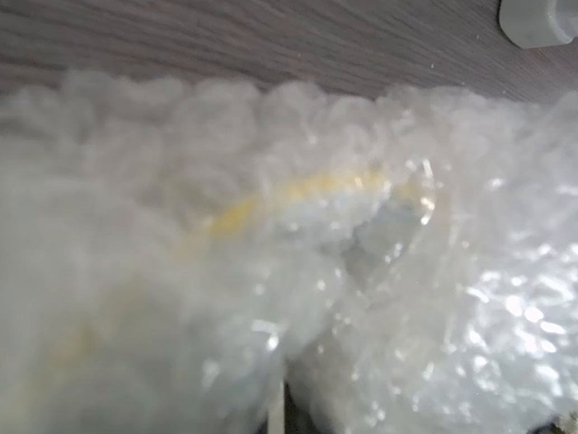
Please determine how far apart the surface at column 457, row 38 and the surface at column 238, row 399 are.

Around 16.8 cm, point to point.

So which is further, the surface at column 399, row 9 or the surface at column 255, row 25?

I'd go with the surface at column 399, row 9.

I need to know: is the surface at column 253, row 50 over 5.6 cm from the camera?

Yes.

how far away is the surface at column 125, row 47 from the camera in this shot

That's 7.6 cm.

